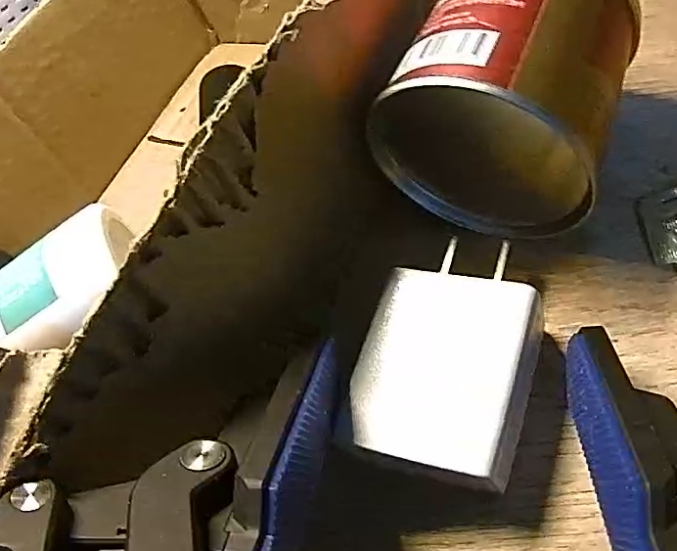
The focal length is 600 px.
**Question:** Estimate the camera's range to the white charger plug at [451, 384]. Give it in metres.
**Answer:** about 0.112 m

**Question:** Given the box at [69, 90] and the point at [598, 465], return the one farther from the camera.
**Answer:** the box at [69, 90]

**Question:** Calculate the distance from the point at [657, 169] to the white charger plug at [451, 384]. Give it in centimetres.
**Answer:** about 8.5 cm

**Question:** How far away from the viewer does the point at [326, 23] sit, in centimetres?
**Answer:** about 11.1 cm

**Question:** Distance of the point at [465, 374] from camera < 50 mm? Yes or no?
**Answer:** no

